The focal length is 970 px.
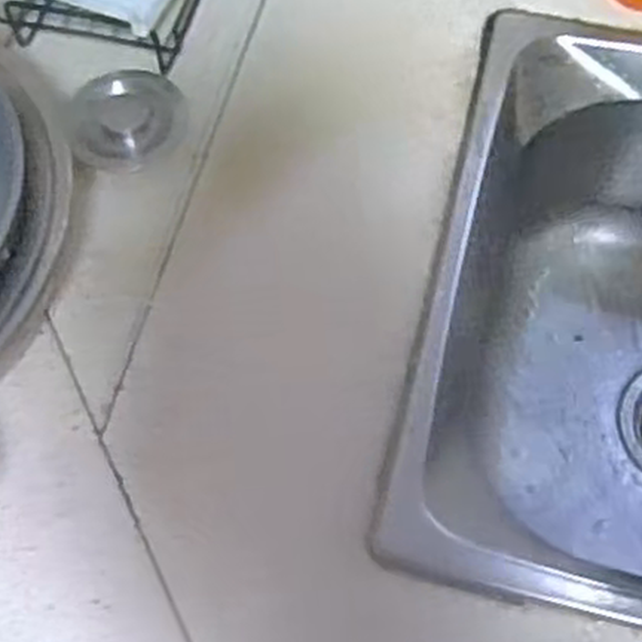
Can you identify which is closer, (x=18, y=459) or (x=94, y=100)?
(x=18, y=459)

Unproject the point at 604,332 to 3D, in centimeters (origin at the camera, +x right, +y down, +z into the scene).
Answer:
(23.1, 0.9, 80.1)

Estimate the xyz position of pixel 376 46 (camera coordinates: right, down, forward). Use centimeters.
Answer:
(4.1, -20.1, 70.5)

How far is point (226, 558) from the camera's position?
537mm

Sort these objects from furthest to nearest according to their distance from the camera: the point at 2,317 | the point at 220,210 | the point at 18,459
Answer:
the point at 220,210 → the point at 18,459 → the point at 2,317

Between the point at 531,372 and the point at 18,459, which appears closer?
the point at 18,459

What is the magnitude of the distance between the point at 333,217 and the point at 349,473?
0.566 ft

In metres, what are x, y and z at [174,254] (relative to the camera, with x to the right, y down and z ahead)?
(-0.095, -0.043, 0.626)

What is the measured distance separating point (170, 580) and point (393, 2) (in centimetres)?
44.9

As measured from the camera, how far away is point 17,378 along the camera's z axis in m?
0.58

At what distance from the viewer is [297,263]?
2.034 feet

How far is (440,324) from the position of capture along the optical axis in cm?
58.7

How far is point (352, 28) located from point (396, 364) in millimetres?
276

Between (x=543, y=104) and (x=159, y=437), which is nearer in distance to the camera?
(x=159, y=437)

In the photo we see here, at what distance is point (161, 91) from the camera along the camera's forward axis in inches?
26.07

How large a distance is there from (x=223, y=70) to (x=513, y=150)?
0.699 feet

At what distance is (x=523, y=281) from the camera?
0.80 meters

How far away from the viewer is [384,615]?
1.711ft

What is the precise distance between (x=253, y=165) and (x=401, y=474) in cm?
23.9

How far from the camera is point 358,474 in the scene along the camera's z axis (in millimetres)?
556

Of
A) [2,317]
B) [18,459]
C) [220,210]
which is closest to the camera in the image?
[2,317]

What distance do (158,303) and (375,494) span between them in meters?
0.18

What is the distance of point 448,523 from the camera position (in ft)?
1.76
